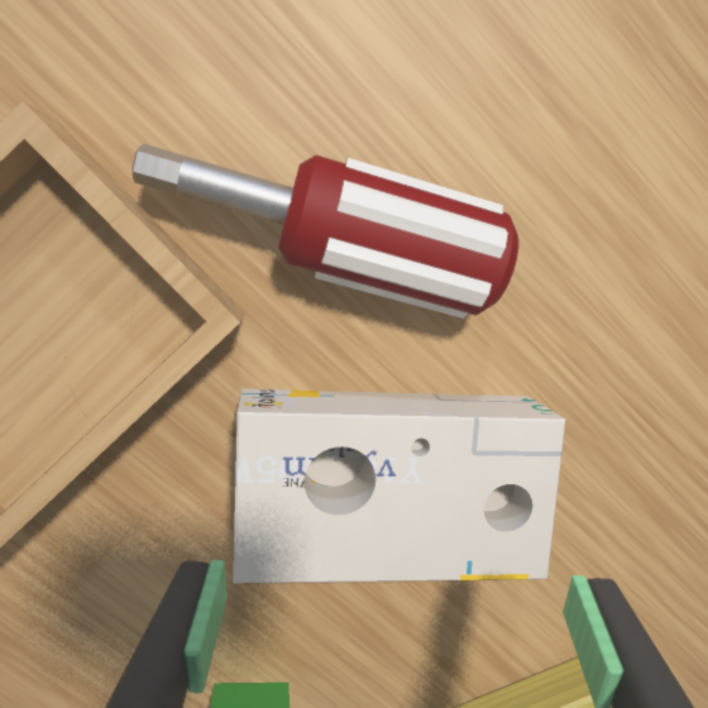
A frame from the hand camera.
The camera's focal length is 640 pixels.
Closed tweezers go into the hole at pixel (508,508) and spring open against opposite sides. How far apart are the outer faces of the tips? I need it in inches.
0.5

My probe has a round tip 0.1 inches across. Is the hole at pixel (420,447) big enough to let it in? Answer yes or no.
Yes

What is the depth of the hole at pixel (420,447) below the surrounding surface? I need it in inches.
0.2

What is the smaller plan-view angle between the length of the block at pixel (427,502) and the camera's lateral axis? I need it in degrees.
3

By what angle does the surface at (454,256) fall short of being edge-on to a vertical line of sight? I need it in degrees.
86

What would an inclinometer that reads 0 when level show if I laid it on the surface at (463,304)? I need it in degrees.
68

